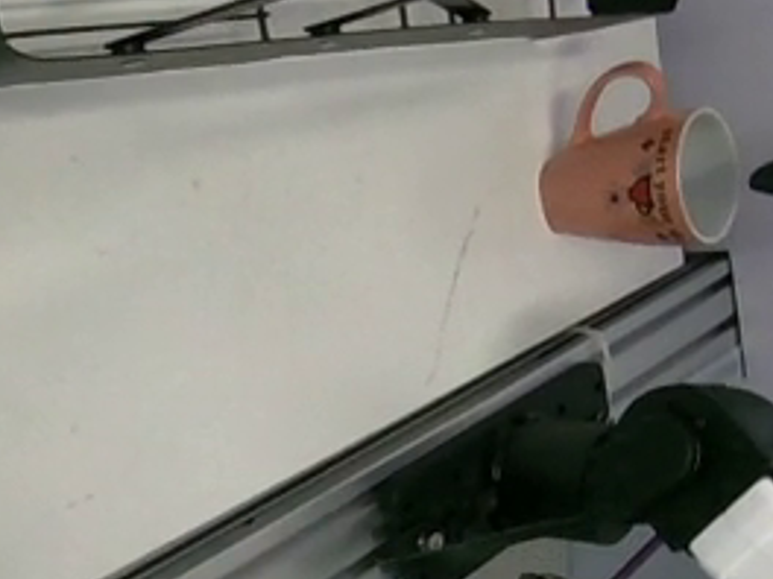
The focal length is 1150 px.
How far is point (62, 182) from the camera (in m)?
0.431
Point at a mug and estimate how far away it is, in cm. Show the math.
Position in the image: (648, 182)
Edges: (632, 242), (654, 65)
Apparent size = √((654 - 632)² + (242 - 65)²) = 178 px
Real size ≈ 9.0 cm
Distance = focal length · real size / apparent size = 1150 · 9.0 / 178 = 58.1 cm
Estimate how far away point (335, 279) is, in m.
0.534
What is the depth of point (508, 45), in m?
0.613
